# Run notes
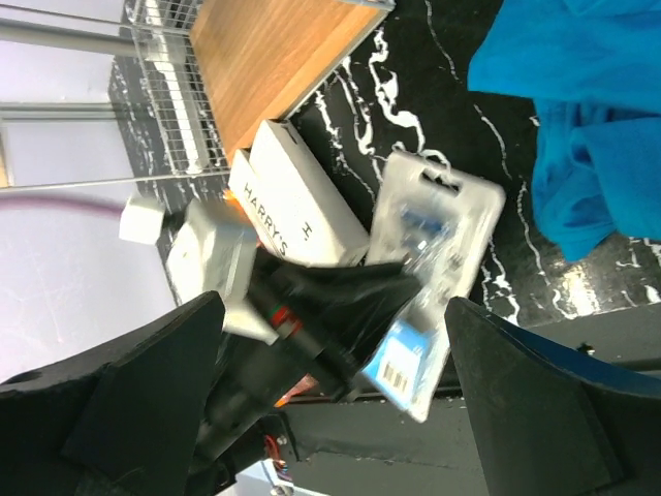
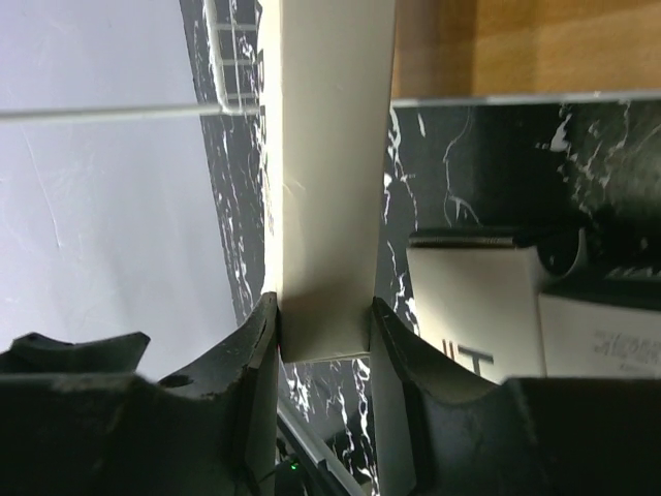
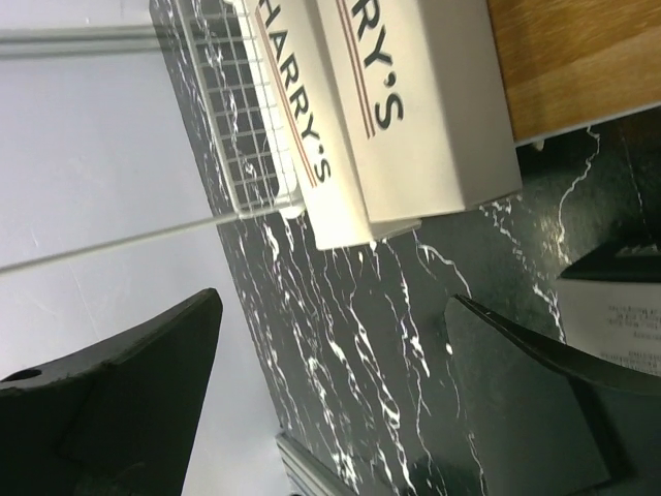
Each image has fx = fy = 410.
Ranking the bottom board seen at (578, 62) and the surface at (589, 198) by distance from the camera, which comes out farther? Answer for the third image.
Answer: surface at (589, 198)
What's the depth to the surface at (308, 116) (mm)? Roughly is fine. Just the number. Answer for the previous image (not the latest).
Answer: 107
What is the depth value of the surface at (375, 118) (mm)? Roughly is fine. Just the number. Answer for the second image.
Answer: 109
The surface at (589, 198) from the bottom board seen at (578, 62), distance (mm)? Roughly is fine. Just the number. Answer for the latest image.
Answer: 47
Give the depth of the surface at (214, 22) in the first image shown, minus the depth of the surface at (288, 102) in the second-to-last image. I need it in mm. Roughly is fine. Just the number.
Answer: 362
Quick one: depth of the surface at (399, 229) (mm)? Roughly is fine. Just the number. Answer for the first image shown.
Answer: 322
